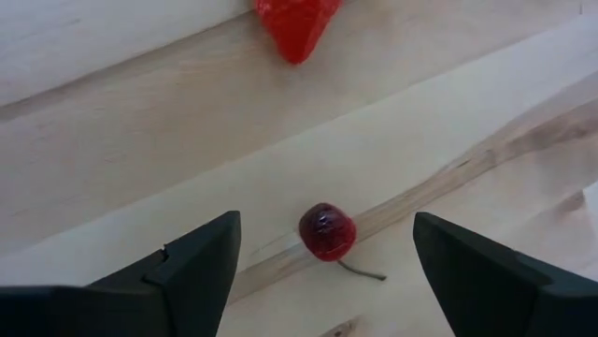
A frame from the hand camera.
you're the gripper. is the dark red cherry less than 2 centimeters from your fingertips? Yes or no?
yes
